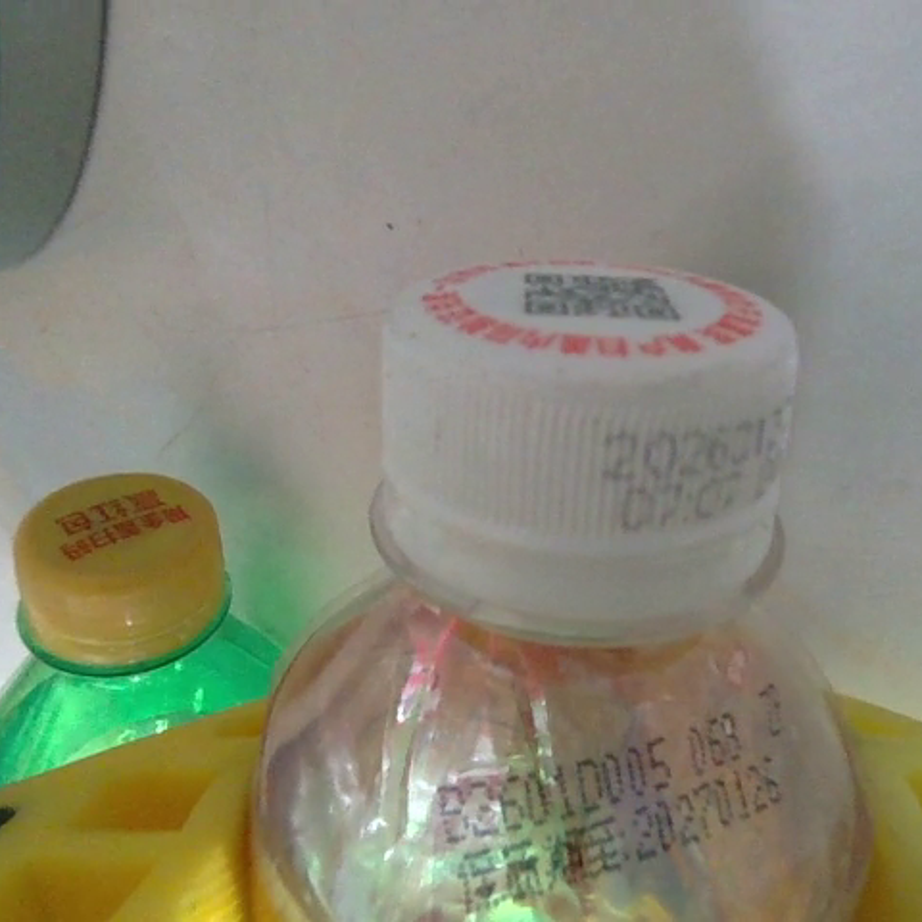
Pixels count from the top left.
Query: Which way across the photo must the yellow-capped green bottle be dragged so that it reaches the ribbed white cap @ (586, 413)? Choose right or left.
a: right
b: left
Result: a: right
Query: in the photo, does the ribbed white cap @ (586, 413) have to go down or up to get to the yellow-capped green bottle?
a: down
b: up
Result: a: down
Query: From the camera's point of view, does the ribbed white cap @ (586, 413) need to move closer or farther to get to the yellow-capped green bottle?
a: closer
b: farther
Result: b: farther
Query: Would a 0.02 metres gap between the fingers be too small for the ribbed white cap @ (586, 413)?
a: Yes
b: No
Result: a: Yes
